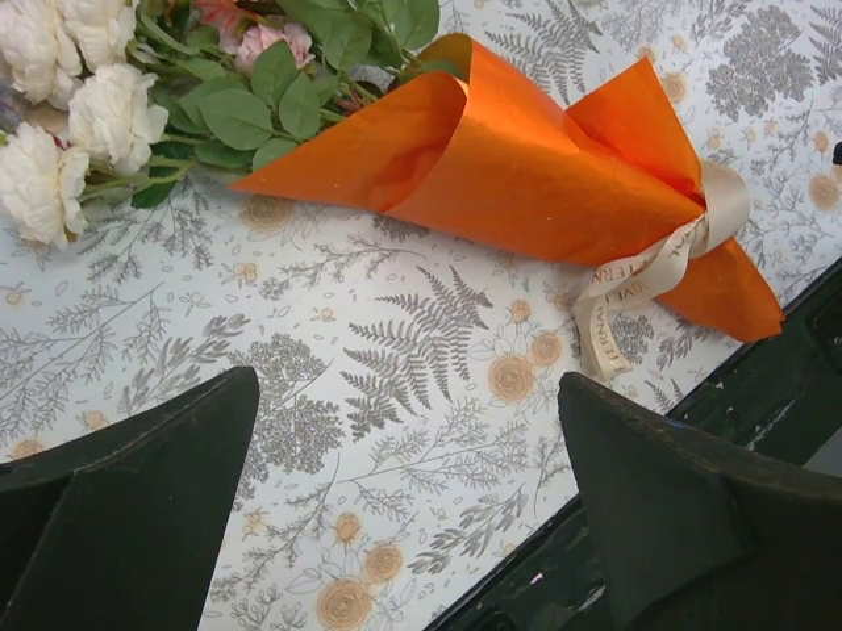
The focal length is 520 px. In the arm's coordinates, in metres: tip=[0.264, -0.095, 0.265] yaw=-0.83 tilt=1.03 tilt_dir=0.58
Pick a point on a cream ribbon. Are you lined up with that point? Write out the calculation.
Cream ribbon: pixel (629, 281)
Where the gripper would land, going straight down: (323, 385)
Gap right in the image ≈ 0.231 m
Gap up in the image ≈ 0.082 m
Image right, in the arm's axes = (cos(yaw), sin(yaw)) = (cos(-0.83), sin(-0.83)) = (0.675, -0.738)
Image up, in the arm's axes = (-sin(yaw), cos(yaw)) = (0.738, 0.675)
Move = gap right × image right + gap up × image up = 0.231 × (0.675, -0.738) + 0.082 × (0.738, 0.675) = (0.216, -0.115) m
Goal = tip + move = (0.264, -0.095) + (0.216, -0.115) = (0.480, -0.210) m
Length of the move = √(0.216² + (-0.115)²) = 0.245 m
Lined up (within 0.02 m)? 0.245 ≥ 0.02, so no
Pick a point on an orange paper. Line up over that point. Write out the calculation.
Orange paper: pixel (480, 161)
Where the gripper would land, going straight down: (323, 385)
Gap right in the image ≈ 0.079 m
Gap up in the image ≈ 0.135 m
Image right, in the arm's axes = (cos(yaw), sin(yaw)) = (cos(-0.83), sin(-0.83)) = (0.675, -0.738)
Image up, in the arm's axes = (-sin(yaw), cos(yaw)) = (0.738, 0.675)
Move = gap right × image right + gap up × image up = 0.079 × (0.675, -0.738) + 0.135 × (0.738, 0.675) = (0.153, 0.033) m
Goal = tip + move = (0.264, -0.095) + (0.153, 0.033) = (0.417, -0.062) m
Length of the move = √(0.153² + 0.033²) = 0.157 m
Lined up before moving (within 0.02 m)? 0.157 ≥ 0.02, so no
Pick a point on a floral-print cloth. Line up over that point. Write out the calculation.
Floral-print cloth: pixel (411, 351)
Where the gripper would land, going straight down: (323, 385)
Gap right in the image ≈ 0.068 m
Gap up in the image ≈ 0.027 m
Image right, in the arm's axes = (cos(yaw), sin(yaw)) = (cos(-0.83), sin(-0.83)) = (0.675, -0.738)
Image up, in the arm's axes = (-sin(yaw), cos(yaw)) = (0.738, 0.675)
Move = gap right × image right + gap up × image up = 0.068 × (0.675, -0.738) + 0.027 × (0.738, 0.675) = (0.066, -0.032) m
Goal = tip + move = (0.264, -0.095) + (0.066, -0.032) = (0.330, -0.127) m
Length of the move = √(0.066² + (-0.032)²) = 0.073 m
Lined up before moving (within 0.02 m)? 0.073 ≥ 0.02, so no
